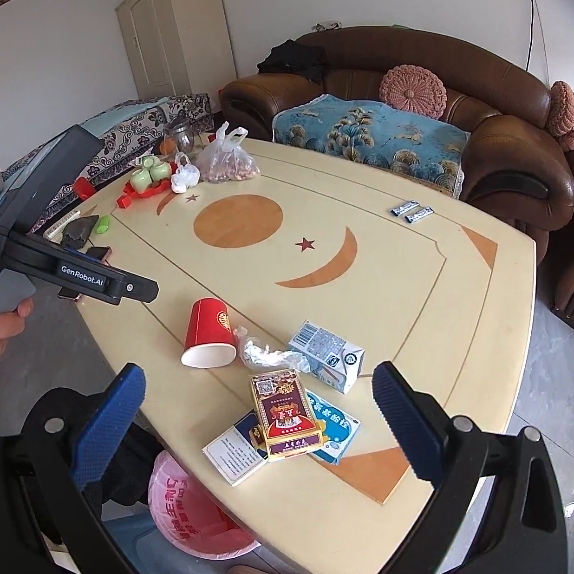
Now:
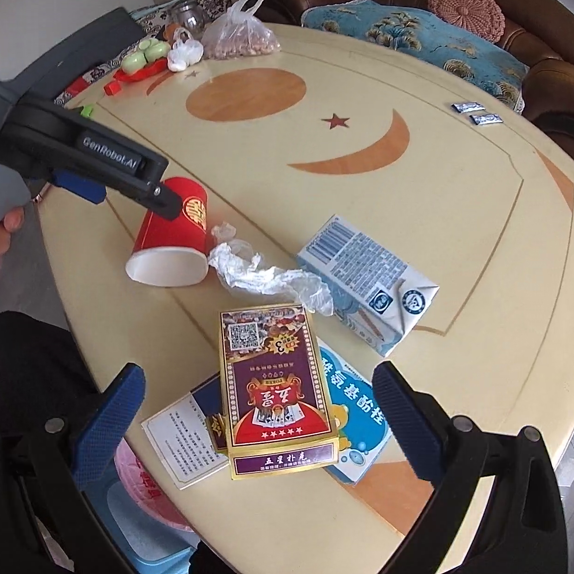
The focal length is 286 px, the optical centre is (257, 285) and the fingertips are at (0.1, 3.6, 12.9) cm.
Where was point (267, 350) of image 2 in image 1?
[278, 392]
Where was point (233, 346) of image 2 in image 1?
[260, 392]
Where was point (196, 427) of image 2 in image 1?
[239, 445]
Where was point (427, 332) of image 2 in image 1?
[363, 377]
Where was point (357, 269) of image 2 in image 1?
[320, 347]
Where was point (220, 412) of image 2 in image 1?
[258, 424]
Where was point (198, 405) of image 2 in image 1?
[239, 432]
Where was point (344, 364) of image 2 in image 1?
[320, 399]
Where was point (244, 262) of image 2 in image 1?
[261, 349]
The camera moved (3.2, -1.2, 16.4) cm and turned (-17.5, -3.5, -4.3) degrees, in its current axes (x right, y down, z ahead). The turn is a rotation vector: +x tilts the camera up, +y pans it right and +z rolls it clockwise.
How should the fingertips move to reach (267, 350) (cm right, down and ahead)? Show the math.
Match in image 1: (278, 392)
Lens distortion: too large to triangulate
Depth by eye ~ 16.5 cm
Right of the camera = (x - centre x) * depth / focal length = (267 - 257) * 16.5 / 286 = 0.6 cm
Down from the camera = (y - centre y) * depth / focal length = (350 - 285) * 16.5 / 286 = 3.8 cm
Offset = (right, down, depth) - fingertips = (0.6, 3.8, 16.5) - (0.1, 3.6, 12.9) = (0.5, 0.2, 3.6) cm
Would the fingertips close on that exact spot? no
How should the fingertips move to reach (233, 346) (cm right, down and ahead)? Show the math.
Match in image 1: (260, 392)
Lens distortion: too large to triangulate
Depth by eye ~ 16.6 cm
Right of the camera = (x - centre x) * depth / focal length = (233 - 257) * 16.6 / 286 = -1.4 cm
Down from the camera = (y - centre y) * depth / focal length = (346 - 285) * 16.6 / 286 = 3.5 cm
Offset = (right, down, depth) - fingertips = (-1.4, 3.5, 16.6) - (0.1, 3.6, 12.9) = (-1.5, -0.1, 3.7) cm
Would the fingertips close on that exact spot? no
